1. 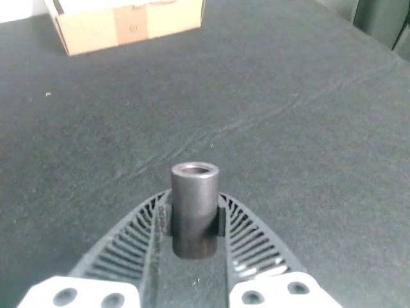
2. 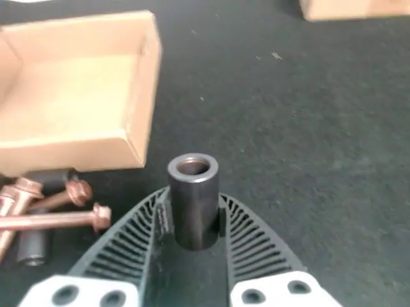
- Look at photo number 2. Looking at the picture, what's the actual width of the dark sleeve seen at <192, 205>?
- 0.8 in
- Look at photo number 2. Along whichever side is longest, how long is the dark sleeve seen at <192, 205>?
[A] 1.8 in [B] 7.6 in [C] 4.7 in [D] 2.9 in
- A
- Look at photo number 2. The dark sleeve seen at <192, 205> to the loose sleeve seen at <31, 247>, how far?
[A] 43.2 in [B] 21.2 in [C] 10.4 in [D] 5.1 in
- D
